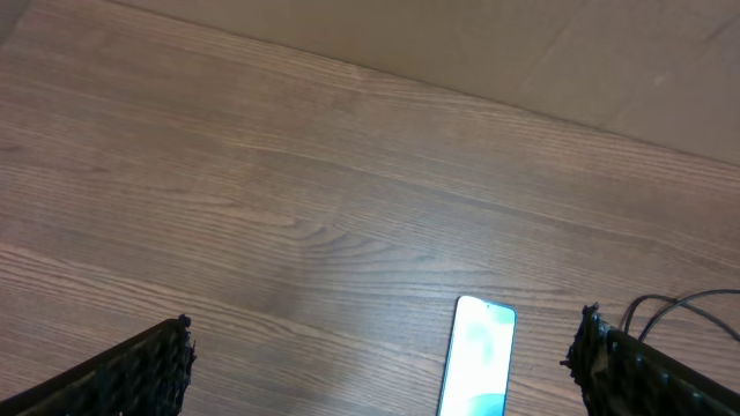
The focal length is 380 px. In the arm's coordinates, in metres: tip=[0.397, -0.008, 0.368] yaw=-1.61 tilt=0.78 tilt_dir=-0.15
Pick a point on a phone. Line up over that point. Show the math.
Phone: pixel (480, 370)
Where the gripper would land: (333, 333)
Gap right in the picture ≈ 0.176 m
Gap up in the picture ≈ -0.041 m
Picture right, in the arm's axes = (cos(yaw), sin(yaw)) = (cos(-1.61), sin(-1.61)) = (-0.039, -0.999)
Picture up, in the arm's axes = (-sin(yaw), cos(yaw)) = (0.999, -0.039)
Move = gap right × picture right + gap up × picture up = 0.176 × (-0.039, -0.999) + (-0.041) × (0.999, -0.039) = (-0.048, -0.174) m
Goal = tip + move = (0.397, -0.008) + (-0.048, -0.174) = (0.349, -0.182) m
Distance to move = √((-0.048)² + (-0.174)²) = 0.180 m
Lined up to begin with (within 0.02 m)? 0.180 ≥ 0.02, so no
